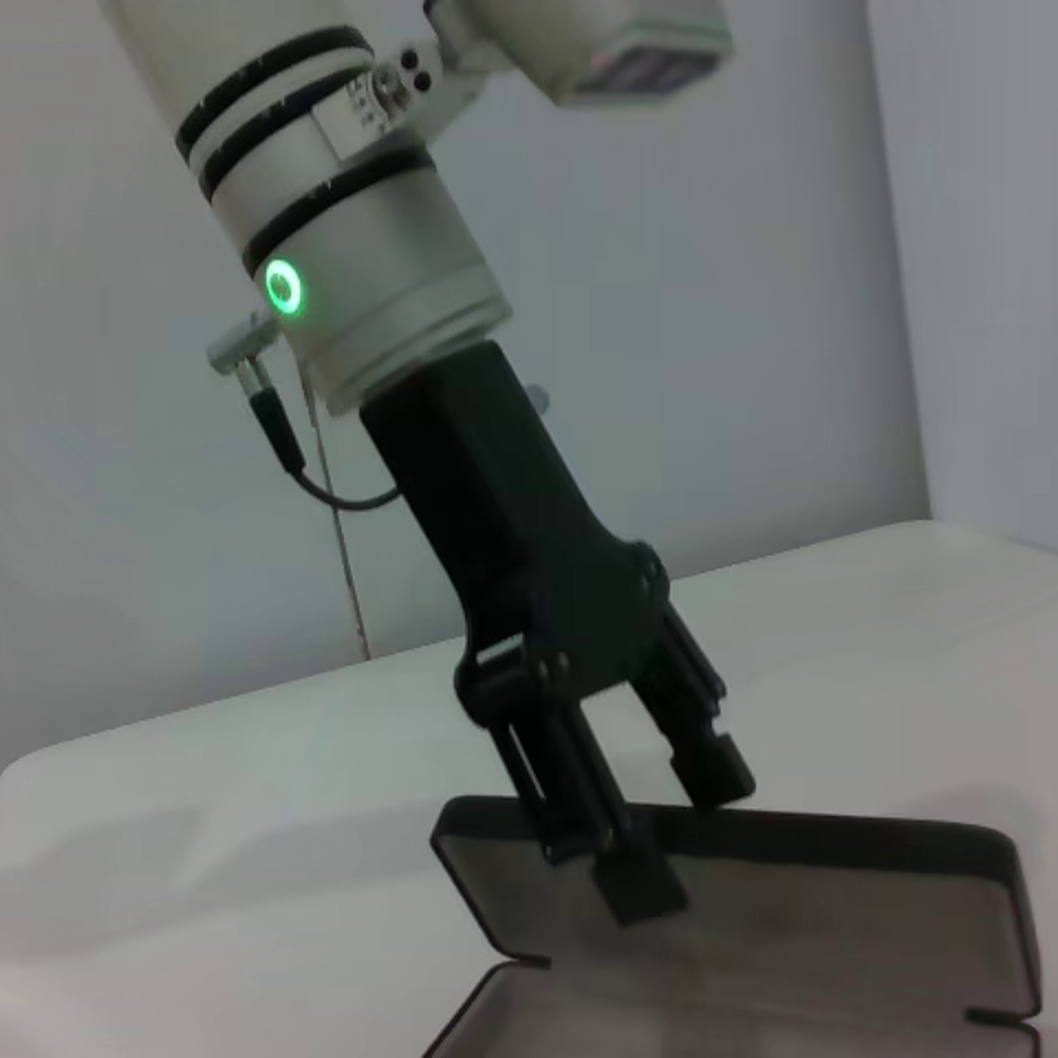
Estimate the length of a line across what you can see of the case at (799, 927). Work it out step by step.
Physical size ≈ 16.0 cm
Opposite edges: (481, 927), (1032, 927)
Size in pixels = 1032 − 481 = 551 px
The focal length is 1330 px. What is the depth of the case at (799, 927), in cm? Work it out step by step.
Depth = focal length × physical size ÷ size in pixels = 1330 × 16.0 ÷ 551 = 38.6 cm
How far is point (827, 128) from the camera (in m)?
0.769
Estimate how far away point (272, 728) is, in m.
0.719
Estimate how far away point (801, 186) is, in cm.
77.6
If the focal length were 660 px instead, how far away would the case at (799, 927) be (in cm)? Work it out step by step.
Depth = focal length × physical size ÷ size in pixels = 660 × 16.0 ÷ 551 = 19.2 cm
